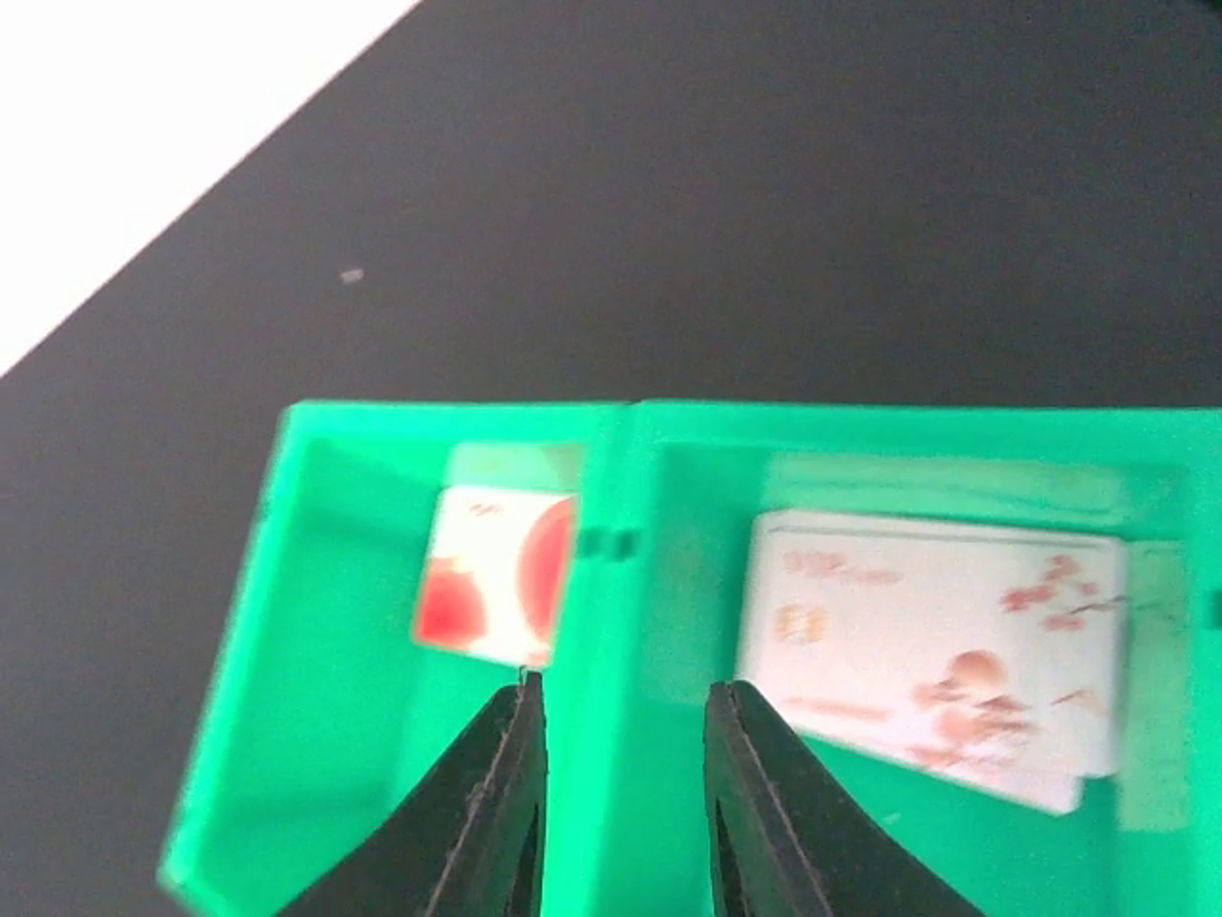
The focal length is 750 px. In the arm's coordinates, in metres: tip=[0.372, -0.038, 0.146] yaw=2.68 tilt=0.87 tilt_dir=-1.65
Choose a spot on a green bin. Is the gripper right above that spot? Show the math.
Green bin: at (333, 711)
Where the gripper would land: (812, 719)
Gap right in the image ≈ -0.151 m
Gap up in the image ≈ 0.002 m
Image right, in the arm's axes = (cos(yaw), sin(yaw)) = (cos(2.68), sin(2.68)) = (-0.895, 0.445)
Image up, in the arm's axes = (-sin(yaw), cos(yaw)) = (-0.445, -0.895)
Move = gap right · image right + gap up · image up = -0.151 · (-0.895, 0.445) + 0.002 · (-0.445, -0.895) = (0.134, -0.069) m
Goal = tip + move = (0.372, -0.038) + (0.134, -0.069) = (0.506, -0.107) m
Length of the move = √(0.134² + (-0.069)²) = 0.151 m
Lined up (within 0.02 m)? 0.151 ≥ 0.02, so no
